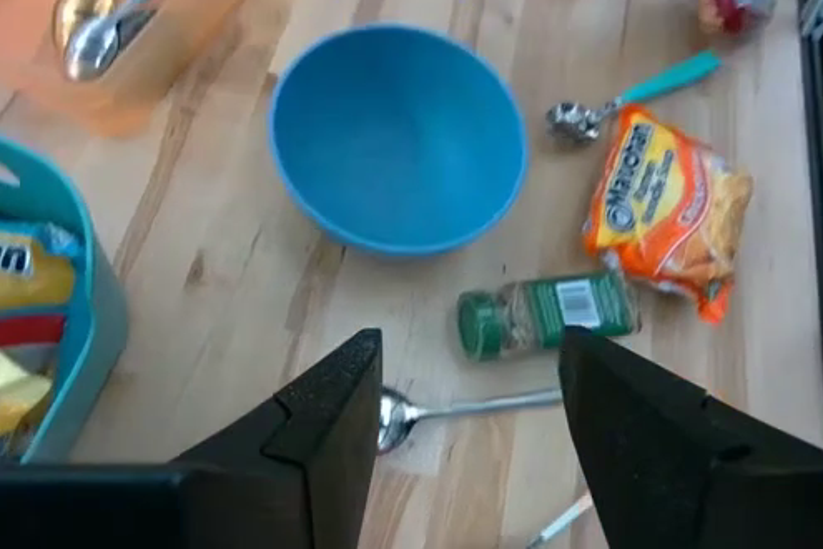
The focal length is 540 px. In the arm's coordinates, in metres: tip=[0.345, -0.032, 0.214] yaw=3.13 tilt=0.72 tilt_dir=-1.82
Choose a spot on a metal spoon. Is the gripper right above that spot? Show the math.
Metal spoon: pixel (398, 413)
Where the gripper would land: (364, 414)
Error right in the image ≈ 0.019 m
Error up in the image ≈ 0.000 m
Image right, in the arm's axes = (cos(yaw), sin(yaw)) = (cos(3.13), sin(3.13)) = (-1.000, 0.012)
Image up, in the arm's axes = (-sin(yaw), cos(yaw)) = (-0.012, -1.000)
Move = error right × image right + error up × image up = 0.019 × (-1.000, 0.012) + 0.000 × (-0.012, -1.000) = (-0.019, 0.000) m
Target = tip + move = (0.345, -0.032) + (-0.019, 0.000) = (0.326, -0.032) m
Distance to move = √((-0.019)² + 0.000²) = 0.019 m
Lined up (within 0.02 m)? 0.019 < 0.02, so yes
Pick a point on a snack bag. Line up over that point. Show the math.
Snack bag: pixel (672, 197)
Where the gripper would land: (364, 414)
Error right in the image ≈ 0.203 m
Error up in the image ≈ 0.143 m
Image right, in the arm's axes = (cos(yaw), sin(yaw)) = (cos(3.13), sin(3.13)) = (-1.000, 0.012)
Image up, in the arm's axes = (-sin(yaw), cos(yaw)) = (-0.012, -1.000)
Move = error right × image right + error up × image up = 0.203 × (-1.000, 0.012) + 0.143 × (-0.012, -1.000) = (-0.205, -0.141) m
Target = tip + move = (0.345, -0.032) + (-0.205, -0.141) = (0.140, -0.173) m
Distance to move = √((-0.205)² + (-0.141)²) = 0.249 m
Already lined up (within 0.02 m)? 0.249 ≥ 0.02, so no
